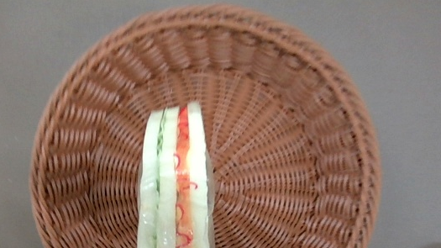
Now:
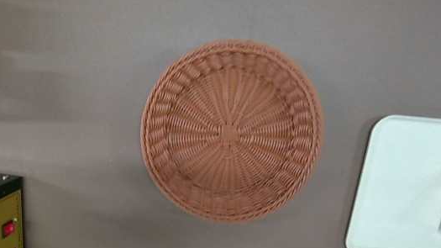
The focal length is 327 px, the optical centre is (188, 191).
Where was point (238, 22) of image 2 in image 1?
[282, 8]
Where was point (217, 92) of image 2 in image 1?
[207, 106]
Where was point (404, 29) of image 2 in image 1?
out of view
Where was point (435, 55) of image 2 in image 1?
out of view
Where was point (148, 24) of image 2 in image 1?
out of view
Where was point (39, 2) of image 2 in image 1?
out of view
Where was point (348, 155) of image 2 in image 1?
out of view
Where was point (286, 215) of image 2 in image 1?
out of view
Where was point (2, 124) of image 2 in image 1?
out of view
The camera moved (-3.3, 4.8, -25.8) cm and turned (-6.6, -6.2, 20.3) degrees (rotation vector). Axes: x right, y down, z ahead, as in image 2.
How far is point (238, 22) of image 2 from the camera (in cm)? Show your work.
Match in image 1: (282, 8)
Lens distortion: small
Without the rotation = (282, 8) rotated by (6.6, 6.2, -20.3) degrees = (245, -82)
Shift in y = -82 - 22 = -104 px
Pixels from centre = -82 - 191 = -273 px
Depth = (focal length * move down - pixels from centre * move ahead) / shift = (327 * 4.8 - (-273) * (-25.8)) / (-104) = (1569.6 - 7043.4) / (-104) = -5473.8 / (-104) = 52.6 cm
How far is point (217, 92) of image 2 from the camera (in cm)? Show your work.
Match in image 1: (207, 106)
Lens distortion: small
Without the rotation = (207, 106) rotated by (6.6, 6.2, -20.3) degrees = (204, 57)
Shift in y = 57 - 92 = -35 px
Pixels from centre = 57 - 191 = -134 px
Depth = (focal length * move down - pixels from centre * move ahead) / shift = (327 * 4.8 - (-134) * (-25.8)) / (-35) = (1569.6 - 3457.2) / (-35) = -1887.6 / (-35) = 53.9 cm
